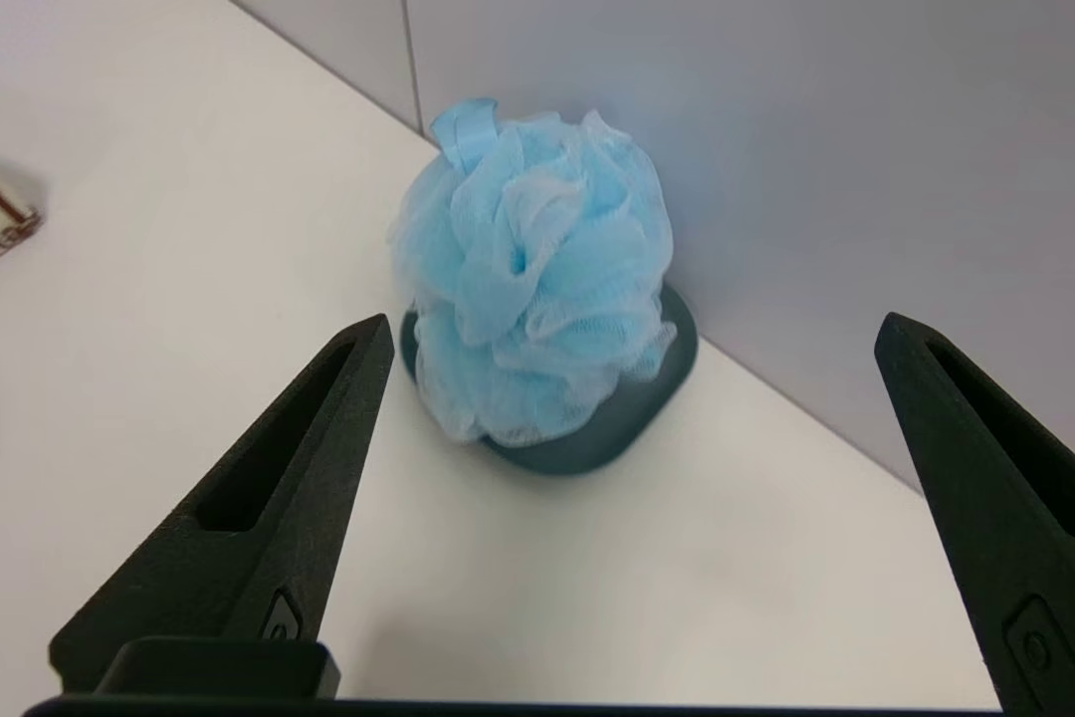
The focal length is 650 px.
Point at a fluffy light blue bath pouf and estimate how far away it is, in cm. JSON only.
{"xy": [529, 235], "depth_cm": 23.1}
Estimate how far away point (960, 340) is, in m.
0.255
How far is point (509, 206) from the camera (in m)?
0.234
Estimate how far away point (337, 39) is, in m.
0.405
